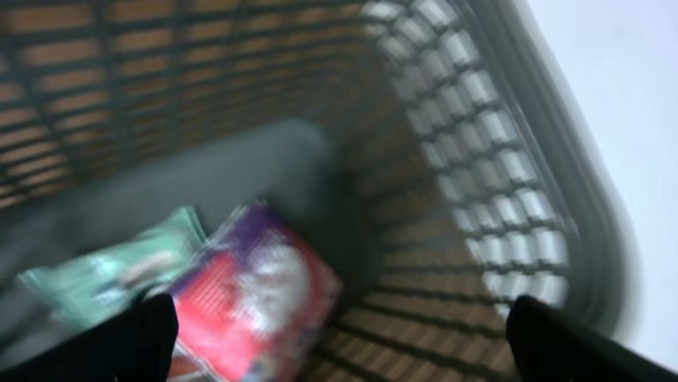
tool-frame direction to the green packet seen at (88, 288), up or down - Down.
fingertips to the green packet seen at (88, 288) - 25.2 cm.
